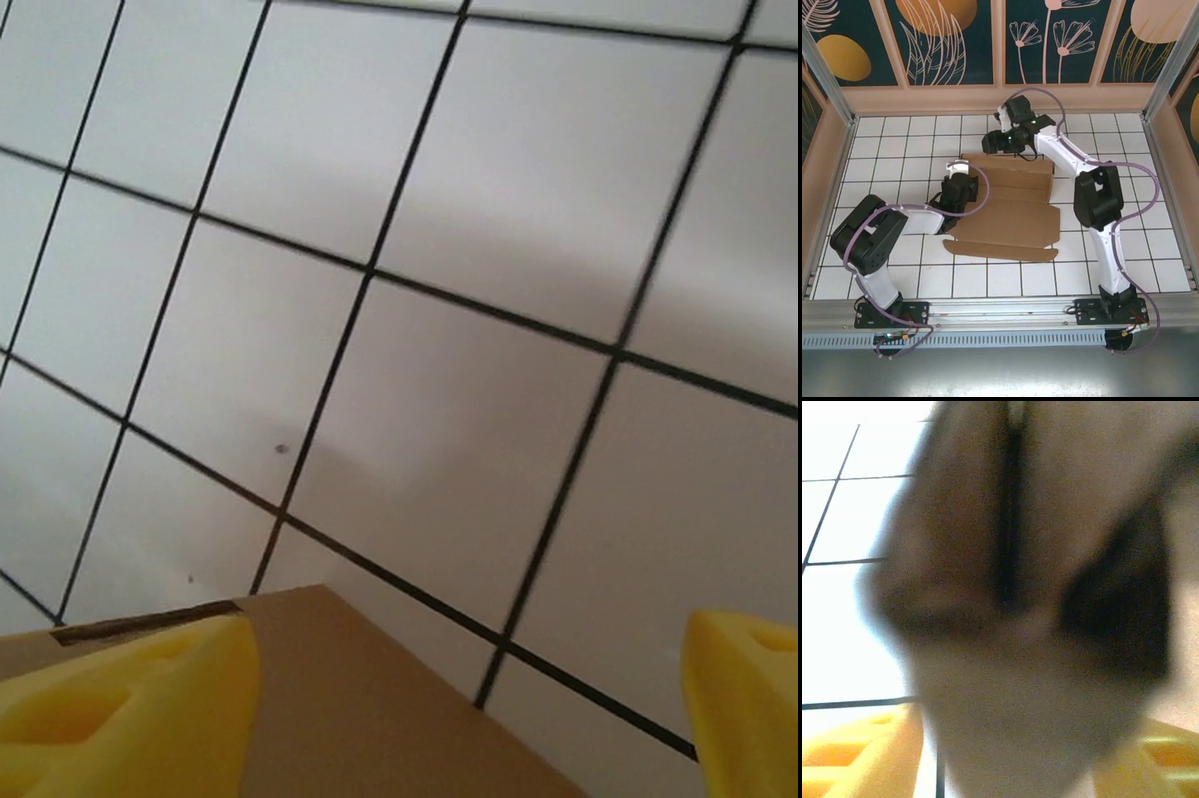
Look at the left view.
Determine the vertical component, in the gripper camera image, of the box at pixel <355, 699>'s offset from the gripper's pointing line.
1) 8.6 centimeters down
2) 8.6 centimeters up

1

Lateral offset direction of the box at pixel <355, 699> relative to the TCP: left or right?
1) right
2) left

2

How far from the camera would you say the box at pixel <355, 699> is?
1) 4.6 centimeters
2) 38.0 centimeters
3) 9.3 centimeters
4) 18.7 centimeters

4

